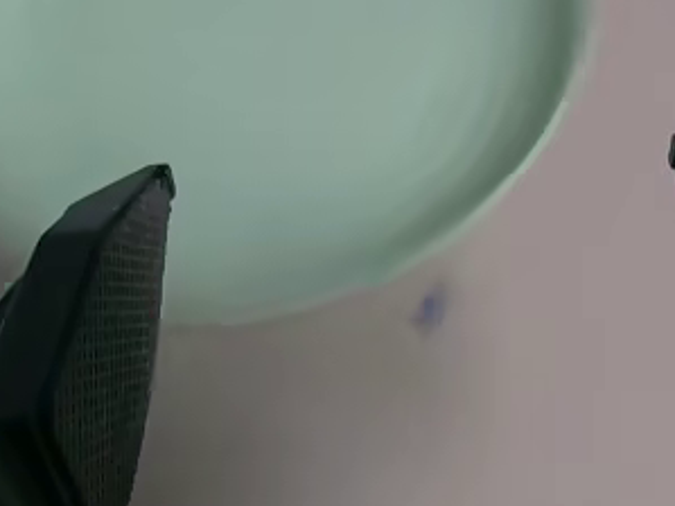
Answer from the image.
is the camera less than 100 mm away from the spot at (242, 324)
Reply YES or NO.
NO
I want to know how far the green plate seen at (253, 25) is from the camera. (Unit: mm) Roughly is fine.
Depth: 257 mm.
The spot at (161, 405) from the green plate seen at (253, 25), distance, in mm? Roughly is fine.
approx 110 mm
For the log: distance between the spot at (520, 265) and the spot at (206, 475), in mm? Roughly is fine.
Just about 96 mm.
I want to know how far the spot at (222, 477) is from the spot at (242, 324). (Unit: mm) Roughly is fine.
I get 38 mm.
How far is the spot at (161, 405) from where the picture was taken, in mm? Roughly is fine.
Close to 230 mm.
